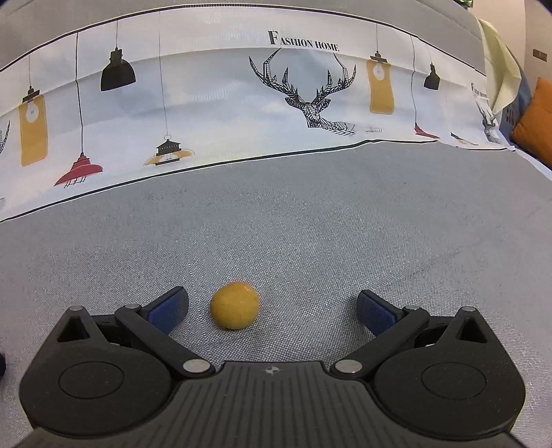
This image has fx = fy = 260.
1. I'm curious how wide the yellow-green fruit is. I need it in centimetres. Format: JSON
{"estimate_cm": 2.7}
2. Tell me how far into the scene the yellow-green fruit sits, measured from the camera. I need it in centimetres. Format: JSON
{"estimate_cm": 12.5}
